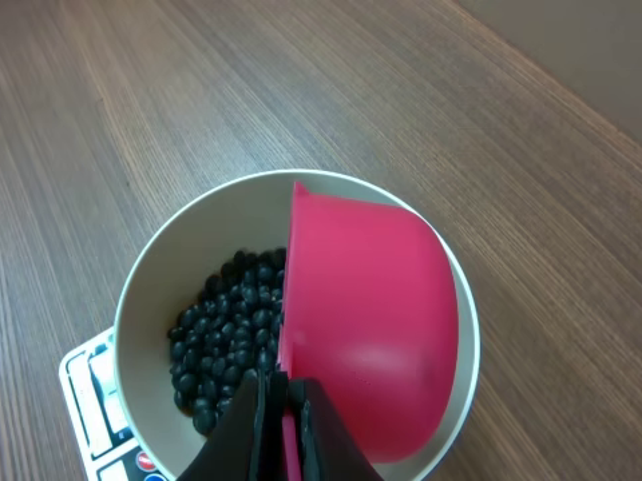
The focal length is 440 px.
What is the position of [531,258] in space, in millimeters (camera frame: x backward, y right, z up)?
(-327, 152, -13)

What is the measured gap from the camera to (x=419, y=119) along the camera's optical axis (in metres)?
0.392

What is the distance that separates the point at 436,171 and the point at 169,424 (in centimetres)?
27.4

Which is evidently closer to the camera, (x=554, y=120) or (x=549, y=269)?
(x=549, y=269)

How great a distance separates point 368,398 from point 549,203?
0.964 feet

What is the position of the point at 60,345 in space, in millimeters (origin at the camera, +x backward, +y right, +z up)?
(-296, -188, -76)

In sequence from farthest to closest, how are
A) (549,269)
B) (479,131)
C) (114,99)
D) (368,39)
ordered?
(368,39)
(114,99)
(479,131)
(549,269)

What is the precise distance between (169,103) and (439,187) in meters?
0.261

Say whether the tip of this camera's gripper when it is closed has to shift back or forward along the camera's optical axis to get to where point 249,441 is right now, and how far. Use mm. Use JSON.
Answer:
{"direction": "back", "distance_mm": 28}

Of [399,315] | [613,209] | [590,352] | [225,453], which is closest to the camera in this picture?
[225,453]

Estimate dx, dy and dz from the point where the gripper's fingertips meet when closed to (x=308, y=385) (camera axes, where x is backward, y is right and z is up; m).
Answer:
(0.009, 0.006, 0.006)

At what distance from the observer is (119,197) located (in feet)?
1.168

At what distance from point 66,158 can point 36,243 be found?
0.290ft

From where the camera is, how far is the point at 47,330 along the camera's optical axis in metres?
0.301

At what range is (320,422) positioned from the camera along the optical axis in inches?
2.80

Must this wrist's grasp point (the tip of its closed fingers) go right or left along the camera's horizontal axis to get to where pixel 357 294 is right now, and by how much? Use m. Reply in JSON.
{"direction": "right", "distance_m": 0.018}

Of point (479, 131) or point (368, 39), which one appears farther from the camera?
point (368, 39)

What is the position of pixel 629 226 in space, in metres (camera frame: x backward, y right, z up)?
(-0.339, 0.227, 0.010)

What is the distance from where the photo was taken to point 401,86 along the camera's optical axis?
16.21 inches

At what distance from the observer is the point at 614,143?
376 mm

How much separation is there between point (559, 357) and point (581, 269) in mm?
69

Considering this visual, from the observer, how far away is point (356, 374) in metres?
0.114

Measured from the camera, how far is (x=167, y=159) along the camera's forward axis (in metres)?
0.374

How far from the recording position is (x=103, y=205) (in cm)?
35.2

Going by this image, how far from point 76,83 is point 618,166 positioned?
501 millimetres

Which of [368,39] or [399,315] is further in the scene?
[368,39]

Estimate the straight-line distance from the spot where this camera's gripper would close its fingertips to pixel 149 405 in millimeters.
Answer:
130
